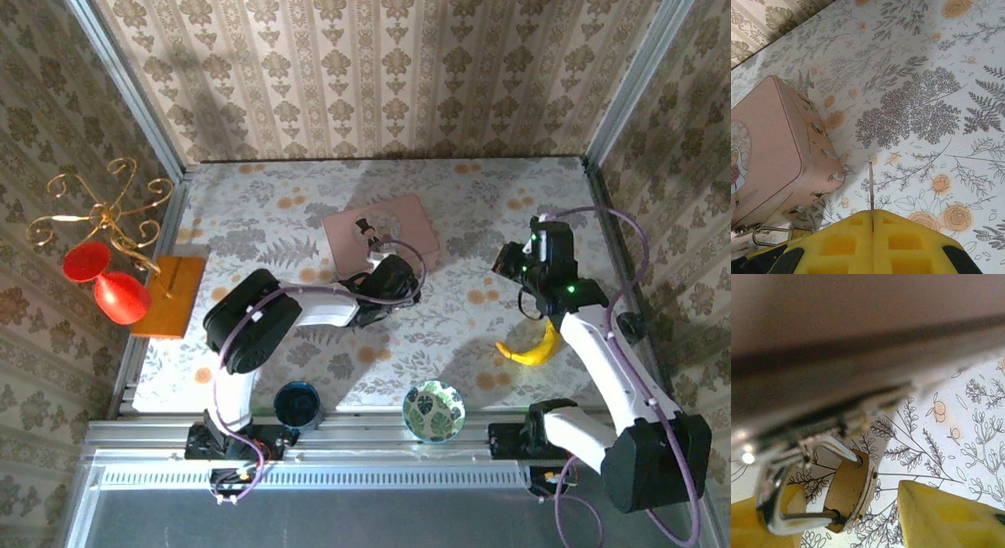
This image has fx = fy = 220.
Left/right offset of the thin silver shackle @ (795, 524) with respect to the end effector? 0.7 inches to the left
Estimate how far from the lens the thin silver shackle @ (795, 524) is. 2.6 inches
